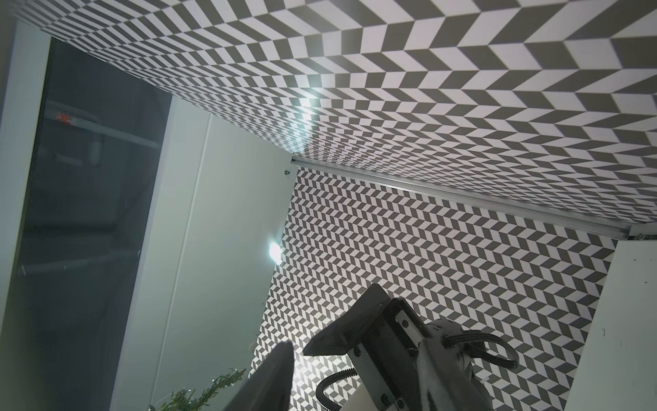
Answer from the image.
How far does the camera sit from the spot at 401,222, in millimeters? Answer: 680 mm.
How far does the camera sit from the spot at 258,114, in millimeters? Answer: 468 mm.
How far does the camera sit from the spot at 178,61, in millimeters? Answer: 316 mm.
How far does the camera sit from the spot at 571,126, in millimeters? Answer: 207 mm.
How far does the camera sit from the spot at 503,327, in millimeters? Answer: 545 mm.
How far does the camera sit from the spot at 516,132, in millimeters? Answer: 246 mm.
